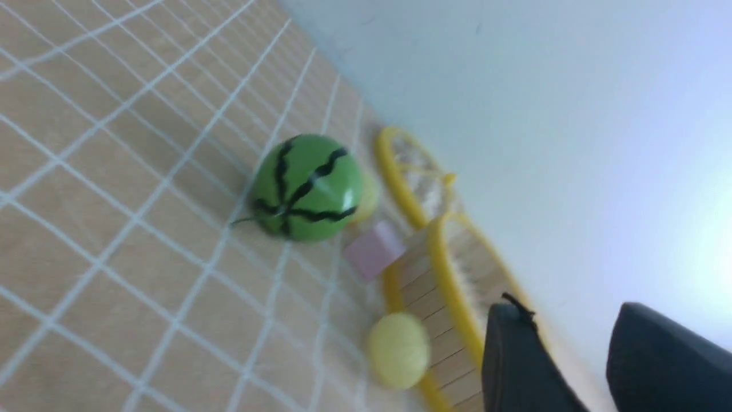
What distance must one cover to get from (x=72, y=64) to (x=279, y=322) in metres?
0.20

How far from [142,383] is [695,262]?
2.973ft

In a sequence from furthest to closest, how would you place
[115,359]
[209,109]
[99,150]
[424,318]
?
[424,318], [209,109], [99,150], [115,359]

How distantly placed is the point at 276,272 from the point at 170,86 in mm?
156

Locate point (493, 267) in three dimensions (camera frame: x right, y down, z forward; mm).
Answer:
(147, 65, 609)

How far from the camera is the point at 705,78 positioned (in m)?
0.70

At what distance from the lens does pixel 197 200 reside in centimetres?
32.2

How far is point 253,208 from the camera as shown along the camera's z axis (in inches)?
14.49

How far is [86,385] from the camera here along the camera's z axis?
0.20 metres

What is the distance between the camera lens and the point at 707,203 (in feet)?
2.63

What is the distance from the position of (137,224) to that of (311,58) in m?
0.46

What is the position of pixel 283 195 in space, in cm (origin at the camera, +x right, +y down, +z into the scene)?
(-5.6, -1.1, 34.2)

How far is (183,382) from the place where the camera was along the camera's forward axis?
0.790 ft

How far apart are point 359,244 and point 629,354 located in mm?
343

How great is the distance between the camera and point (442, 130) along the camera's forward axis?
779 millimetres

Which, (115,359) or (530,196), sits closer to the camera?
(115,359)

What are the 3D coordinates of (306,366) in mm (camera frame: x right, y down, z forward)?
(-38, 96, 320)

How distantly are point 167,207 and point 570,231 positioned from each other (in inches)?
28.18

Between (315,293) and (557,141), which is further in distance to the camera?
(557,141)

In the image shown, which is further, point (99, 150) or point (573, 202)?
point (573, 202)

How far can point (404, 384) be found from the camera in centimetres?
38.0

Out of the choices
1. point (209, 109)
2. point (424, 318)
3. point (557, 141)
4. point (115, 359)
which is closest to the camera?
point (115, 359)

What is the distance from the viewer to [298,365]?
31.4 cm
